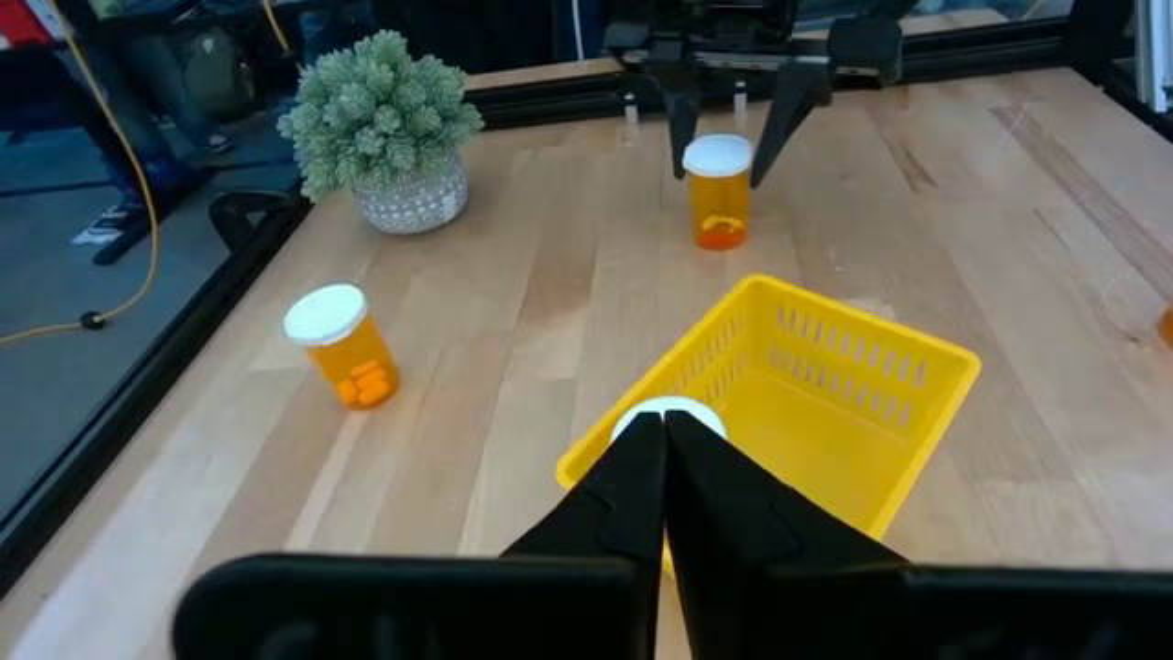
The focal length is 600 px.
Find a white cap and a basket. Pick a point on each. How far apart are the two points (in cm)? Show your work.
White cap: at (323, 318), depth ≈ 32.1 cm
Basket: at (833, 387), depth ≈ 29.8 cm
Offset in the image plane ≈ 26.9 cm
Depth offset = 32.1 - 29.8 = 2.3 cm
Straight-line distance = √(offset in the image plane² + depth offset²) = √(26.9² + 2.3²) = 27.0 cm
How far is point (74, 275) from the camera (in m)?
2.225
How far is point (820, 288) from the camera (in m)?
0.372
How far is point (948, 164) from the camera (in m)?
0.451
